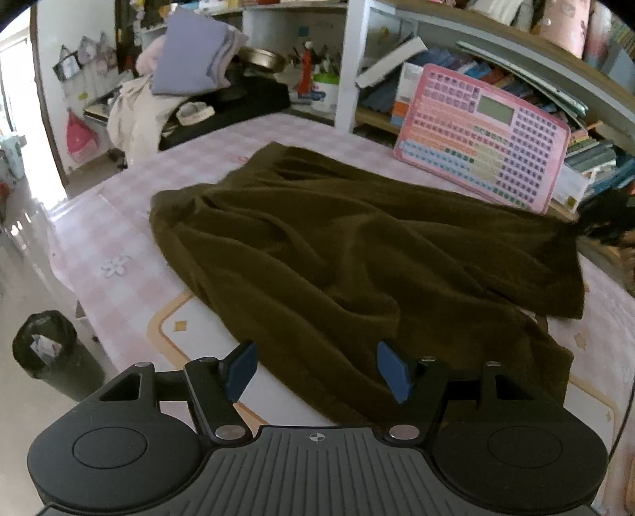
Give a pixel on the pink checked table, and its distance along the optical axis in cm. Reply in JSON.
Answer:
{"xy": [119, 238], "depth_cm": 30.8}

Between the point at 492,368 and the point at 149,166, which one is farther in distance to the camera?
the point at 149,166

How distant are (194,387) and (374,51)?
0.757m

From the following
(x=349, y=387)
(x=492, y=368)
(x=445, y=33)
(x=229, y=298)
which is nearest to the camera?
(x=492, y=368)

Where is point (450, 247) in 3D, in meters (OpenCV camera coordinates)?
(0.146, -0.029, 0.304)

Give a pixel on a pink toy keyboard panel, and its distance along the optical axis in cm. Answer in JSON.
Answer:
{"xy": [484, 135], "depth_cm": 43.1}

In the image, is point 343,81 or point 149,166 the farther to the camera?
point 343,81

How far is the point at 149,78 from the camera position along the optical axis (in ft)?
1.827

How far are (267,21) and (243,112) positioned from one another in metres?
0.418

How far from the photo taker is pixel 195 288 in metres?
0.255

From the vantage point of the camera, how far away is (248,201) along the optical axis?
317mm

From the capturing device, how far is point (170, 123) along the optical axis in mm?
547

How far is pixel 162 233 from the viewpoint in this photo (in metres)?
0.286

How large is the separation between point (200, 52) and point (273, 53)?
216 mm

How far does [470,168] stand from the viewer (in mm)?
459

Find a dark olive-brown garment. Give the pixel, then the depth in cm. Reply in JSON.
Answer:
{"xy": [357, 254], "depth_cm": 27.8}

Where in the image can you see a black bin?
(46, 349)

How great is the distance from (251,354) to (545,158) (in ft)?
1.859

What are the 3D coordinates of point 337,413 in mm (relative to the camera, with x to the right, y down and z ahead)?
(14, 102, 198)

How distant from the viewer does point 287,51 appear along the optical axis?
2.498ft

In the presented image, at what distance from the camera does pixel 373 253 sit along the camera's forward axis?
0.914 ft
